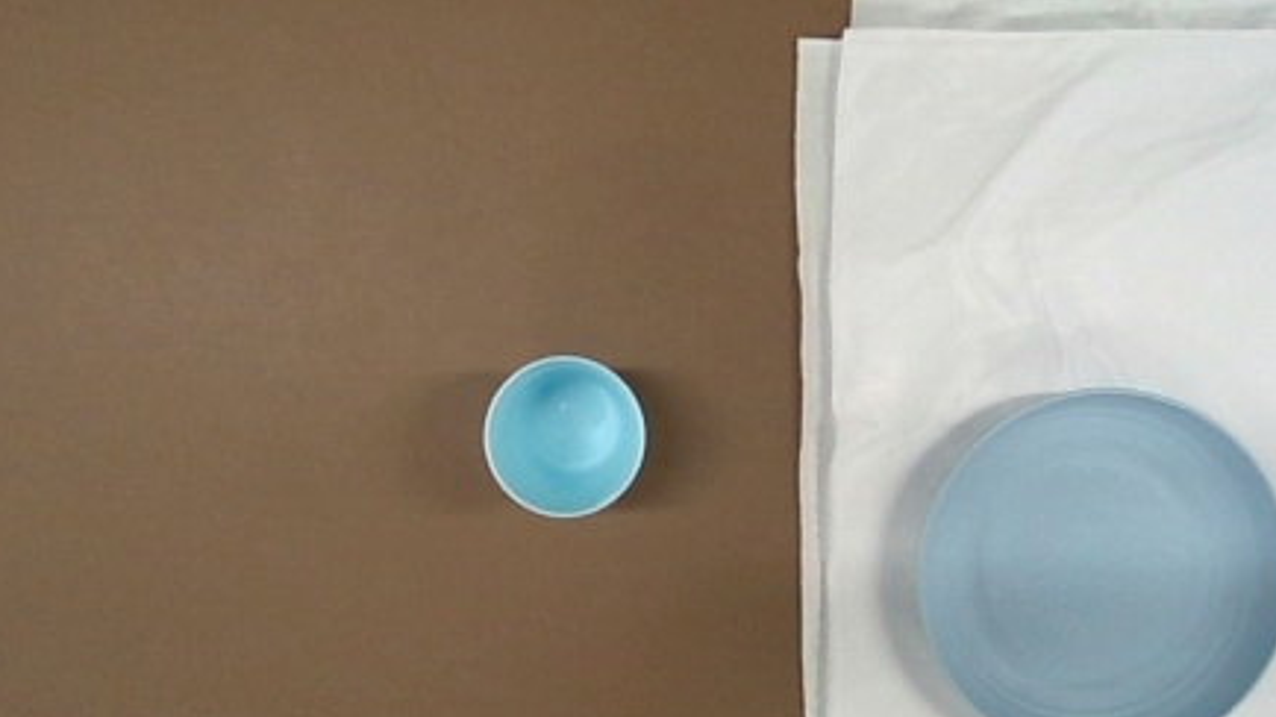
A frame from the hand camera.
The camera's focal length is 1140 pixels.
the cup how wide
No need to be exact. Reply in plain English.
The estimated width of the cup is 8cm.

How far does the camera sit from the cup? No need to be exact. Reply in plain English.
The distance from the camera to the cup is 60cm.

